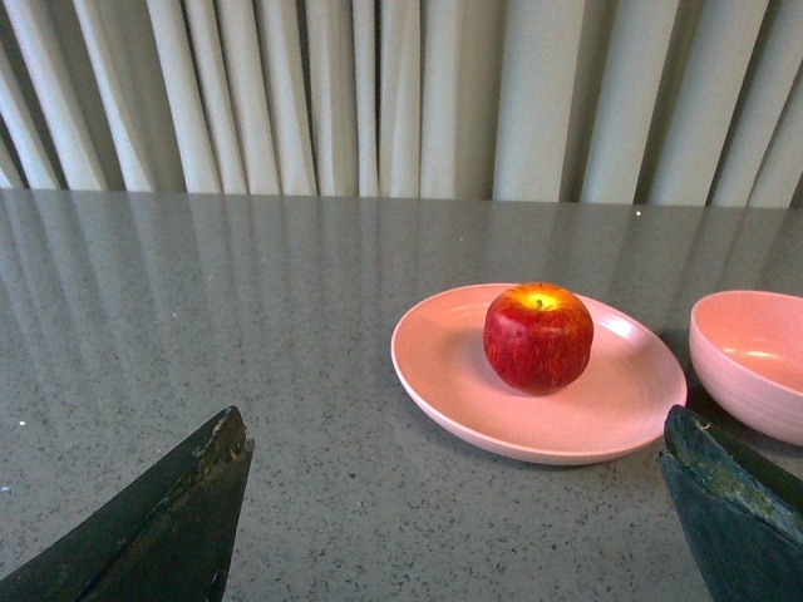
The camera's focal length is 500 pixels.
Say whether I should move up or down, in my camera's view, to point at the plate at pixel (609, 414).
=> Down, in the image.
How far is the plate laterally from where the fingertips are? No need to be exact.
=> For the plate: 12 centimeters to the right.
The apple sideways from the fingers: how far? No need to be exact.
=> Around 8 centimeters to the right.
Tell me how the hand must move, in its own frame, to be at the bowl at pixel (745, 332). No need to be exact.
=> Move 25 centimeters to the right, 13 centimeters down and 23 centimeters forward.
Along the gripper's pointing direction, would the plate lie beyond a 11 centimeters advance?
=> Yes
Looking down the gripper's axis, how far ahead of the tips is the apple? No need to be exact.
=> 18 centimeters forward.
